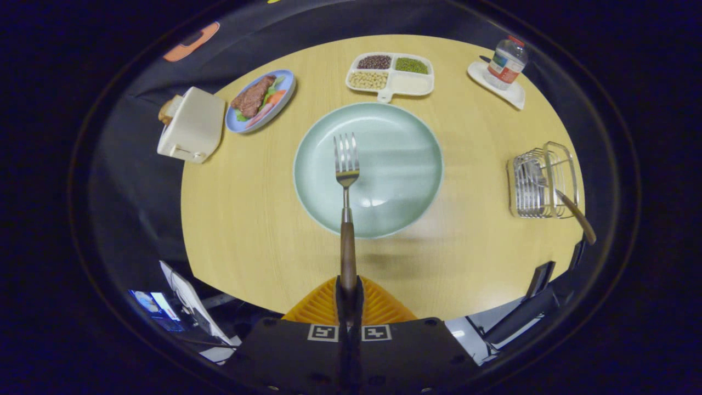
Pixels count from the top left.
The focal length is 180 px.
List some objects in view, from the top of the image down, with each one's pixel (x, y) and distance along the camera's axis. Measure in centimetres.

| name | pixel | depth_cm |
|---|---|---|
| white divided tray | [400, 83] | 23.6 |
| brown steak | [248, 102] | 27.5 |
| blue oval plate | [235, 122] | 29.8 |
| light green plate | [401, 159] | 23.4 |

